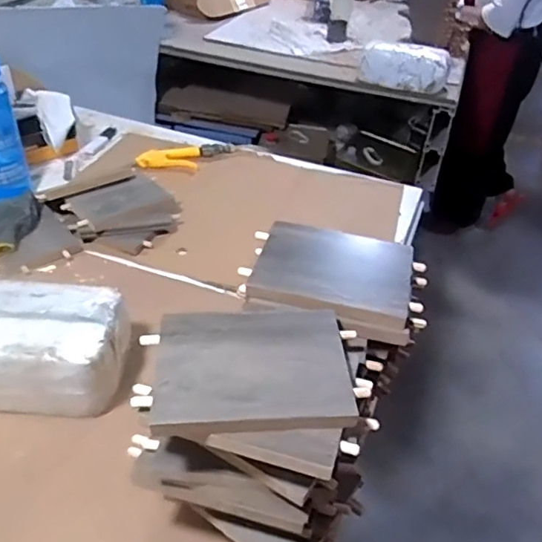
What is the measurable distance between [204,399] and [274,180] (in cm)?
78.1

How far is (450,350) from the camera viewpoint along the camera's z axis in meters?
1.987

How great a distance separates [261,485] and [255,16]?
1.933m

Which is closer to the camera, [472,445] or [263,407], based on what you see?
[263,407]

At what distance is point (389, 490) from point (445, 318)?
0.780 meters

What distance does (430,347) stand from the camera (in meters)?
1.963

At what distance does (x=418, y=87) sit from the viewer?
158.7 cm

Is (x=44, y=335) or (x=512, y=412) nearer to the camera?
(x=44, y=335)

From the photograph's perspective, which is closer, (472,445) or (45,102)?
(45,102)

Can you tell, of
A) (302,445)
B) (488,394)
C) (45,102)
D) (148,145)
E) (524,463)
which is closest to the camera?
(302,445)

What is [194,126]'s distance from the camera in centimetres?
207.4

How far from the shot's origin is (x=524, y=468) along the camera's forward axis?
1708 mm

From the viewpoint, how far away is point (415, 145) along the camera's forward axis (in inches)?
75.47

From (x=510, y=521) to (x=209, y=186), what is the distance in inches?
52.73

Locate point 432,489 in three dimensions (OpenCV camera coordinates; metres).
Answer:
(0.485, 0.656, 1.618)

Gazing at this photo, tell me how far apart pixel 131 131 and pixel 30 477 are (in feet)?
3.160

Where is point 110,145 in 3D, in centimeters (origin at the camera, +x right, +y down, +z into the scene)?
(-36.2, -28.4, 124.9)

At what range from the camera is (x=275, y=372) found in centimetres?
43.0

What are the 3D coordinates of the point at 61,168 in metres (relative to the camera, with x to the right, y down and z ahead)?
(-0.432, -0.213, 1.141)

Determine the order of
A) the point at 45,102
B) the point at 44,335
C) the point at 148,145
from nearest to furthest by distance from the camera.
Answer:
1. the point at 44,335
2. the point at 45,102
3. the point at 148,145

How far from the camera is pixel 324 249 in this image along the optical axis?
56.8cm

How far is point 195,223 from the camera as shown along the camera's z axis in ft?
3.272

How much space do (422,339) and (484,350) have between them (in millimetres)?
265
